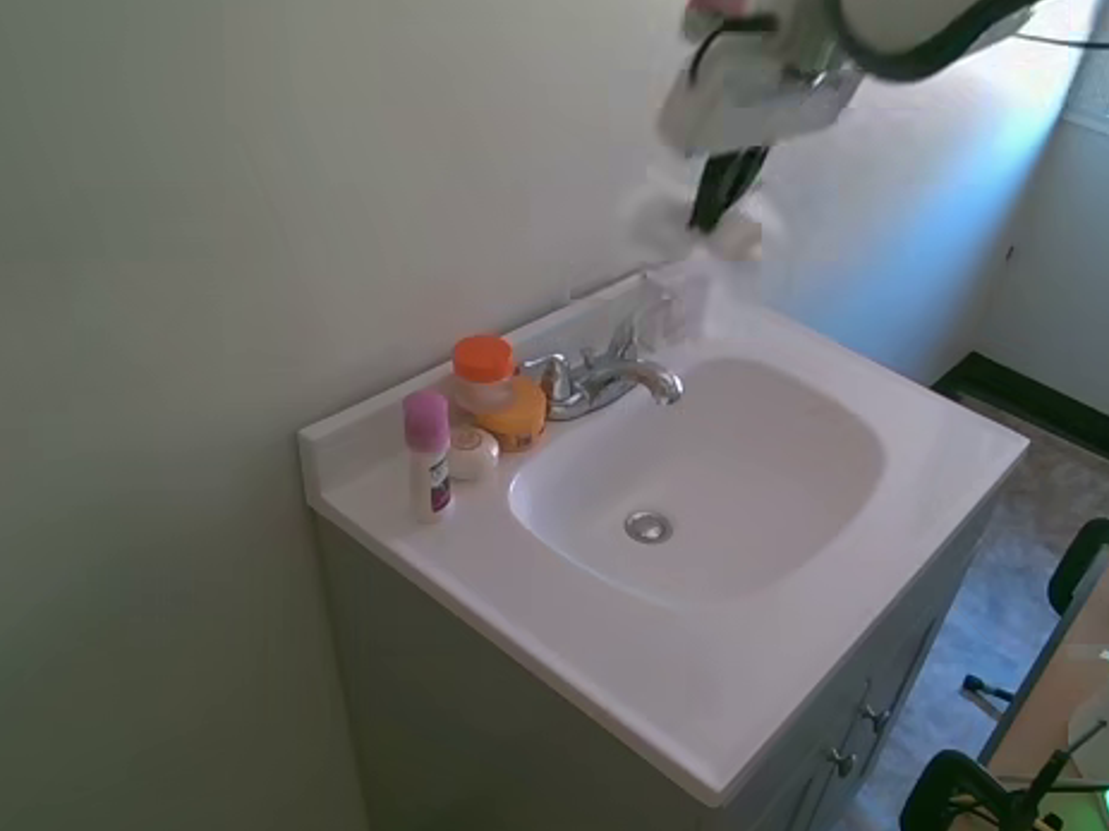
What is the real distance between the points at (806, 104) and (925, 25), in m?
0.23
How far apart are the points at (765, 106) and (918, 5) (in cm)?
20.2
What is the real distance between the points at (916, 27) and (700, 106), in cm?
16.7
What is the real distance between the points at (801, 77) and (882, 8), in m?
0.15
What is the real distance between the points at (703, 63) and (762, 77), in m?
0.06
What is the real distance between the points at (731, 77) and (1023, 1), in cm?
20.4
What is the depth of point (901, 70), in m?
0.53
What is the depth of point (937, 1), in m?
0.50
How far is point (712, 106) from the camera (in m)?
0.63
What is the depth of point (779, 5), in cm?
61.9
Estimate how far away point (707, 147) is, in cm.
66.8
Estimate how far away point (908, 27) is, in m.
0.51
